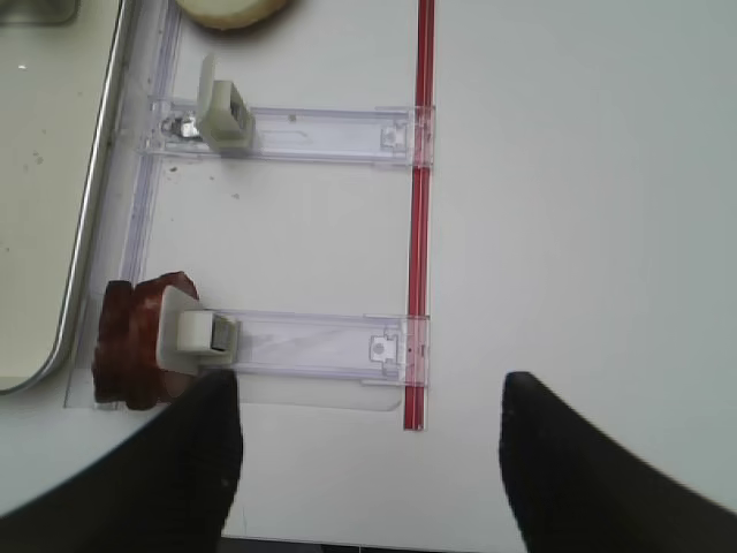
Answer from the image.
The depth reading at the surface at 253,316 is 31.3 centimeters.
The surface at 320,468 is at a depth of 29.2 centimeters.
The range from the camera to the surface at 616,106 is 34.3 centimeters.
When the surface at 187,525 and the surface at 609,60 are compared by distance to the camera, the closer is the surface at 187,525.
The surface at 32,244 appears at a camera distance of 32.6 centimeters.
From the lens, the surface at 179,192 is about 33.4 centimeters away.
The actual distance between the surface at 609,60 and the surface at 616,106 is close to 3.2 centimeters.
